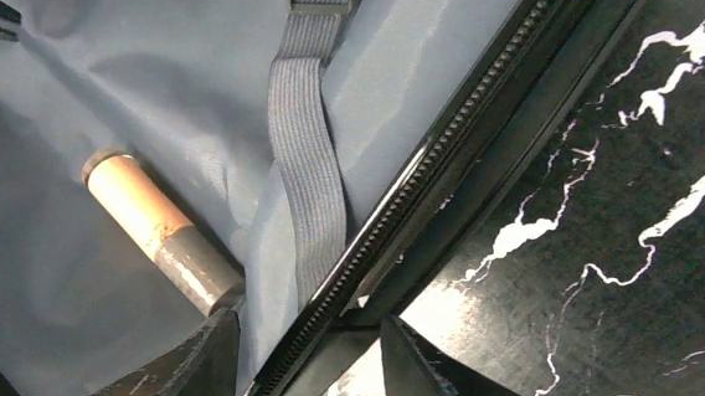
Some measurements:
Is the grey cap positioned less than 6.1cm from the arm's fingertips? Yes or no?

no

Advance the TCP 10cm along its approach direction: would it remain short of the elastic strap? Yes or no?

no

